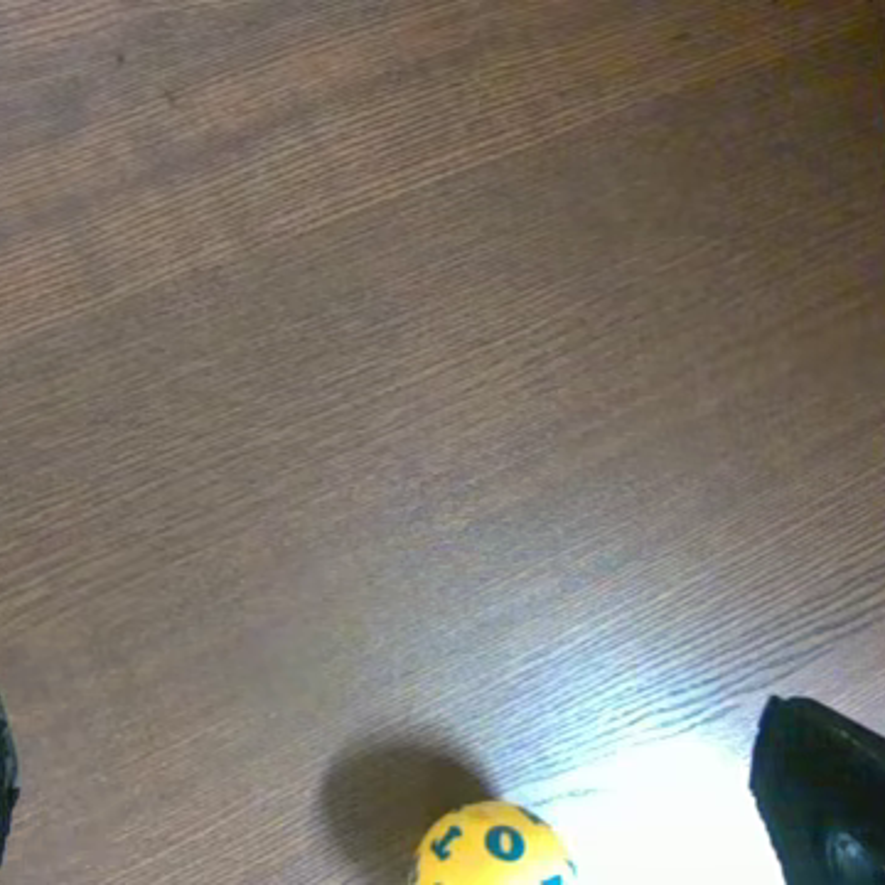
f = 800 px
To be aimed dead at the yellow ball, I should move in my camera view down.
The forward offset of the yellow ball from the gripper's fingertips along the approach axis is 13cm.
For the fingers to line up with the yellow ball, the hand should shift 3cm right.
